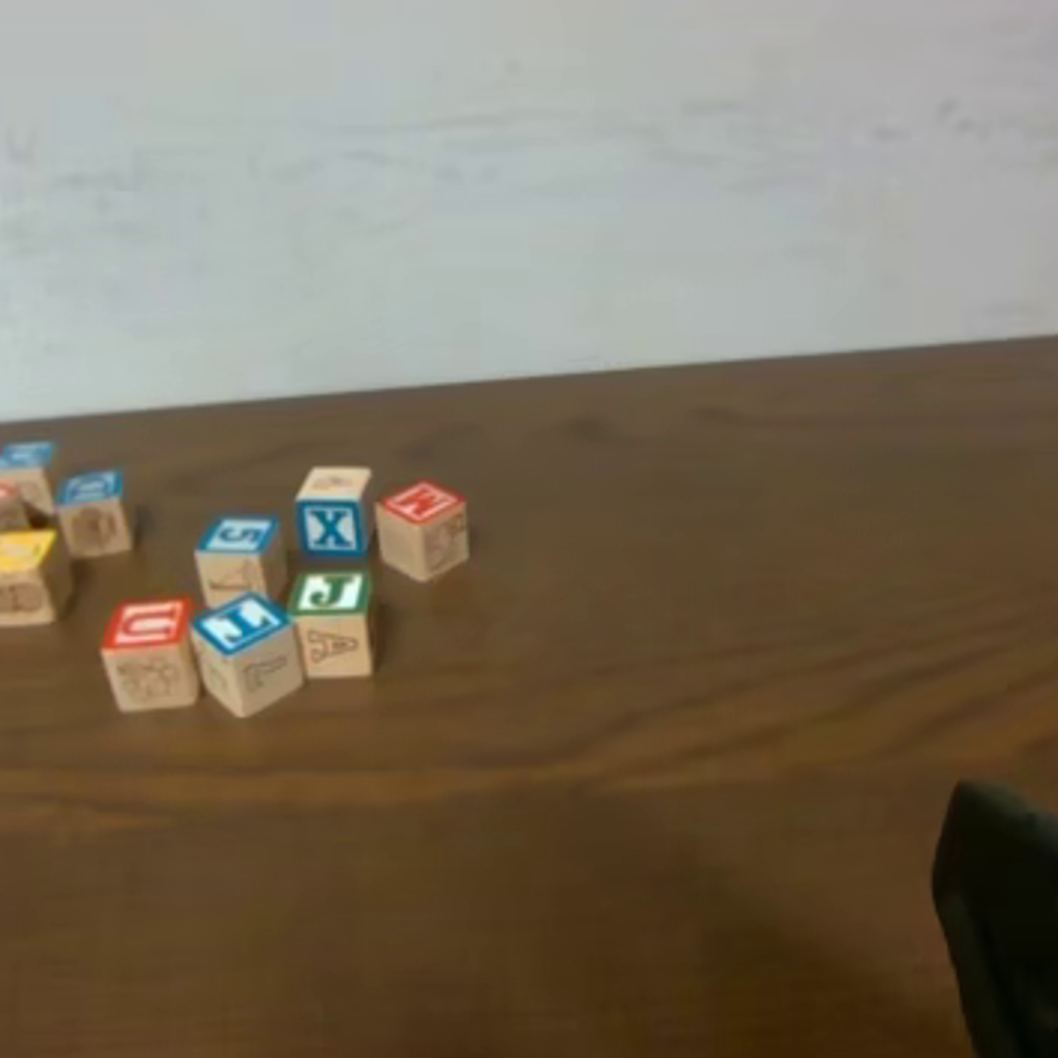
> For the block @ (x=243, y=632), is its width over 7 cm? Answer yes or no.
no
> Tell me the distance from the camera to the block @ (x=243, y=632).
It's about 36.0 cm away.
